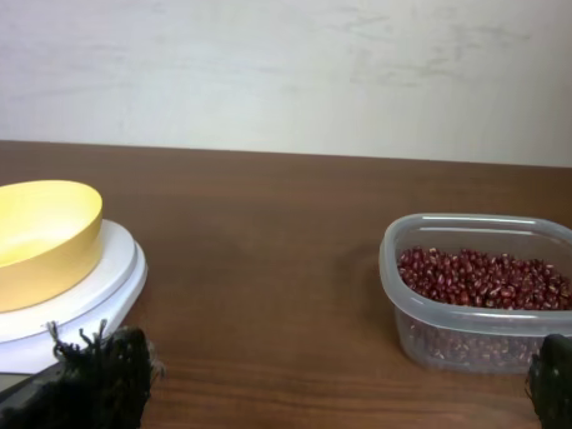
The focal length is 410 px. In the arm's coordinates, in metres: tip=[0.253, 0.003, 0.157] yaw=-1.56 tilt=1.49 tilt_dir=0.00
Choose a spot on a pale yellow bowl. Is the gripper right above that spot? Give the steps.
Pale yellow bowl: pixel (48, 214)
Going straight down, the gripper lands: below the image
Error right in the image ≈ -0.249 m
Error up in the image ≈ 0.224 m
Image right, in the arm's axes = (cos(yaw), sin(yaw)) = (cos(-1.56), sin(-1.56)) = (0.011, -1.000)
Image up, in the arm's axes = (-sin(yaw), cos(yaw)) = (1.000, 0.011)
Move = error right · image right + error up · image up = -0.249 · (0.011, -1.000) + 0.224 · (1.000, 0.011) = (0.221, 0.251) m
New position = tip + move = (0.253, 0.003) + (0.221, 0.251) = (0.474, 0.254) m
Distance to move = √(0.221² + 0.251²) = 0.334 m
Lined up (within 0.02 m)? 0.334 ≥ 0.02, so no
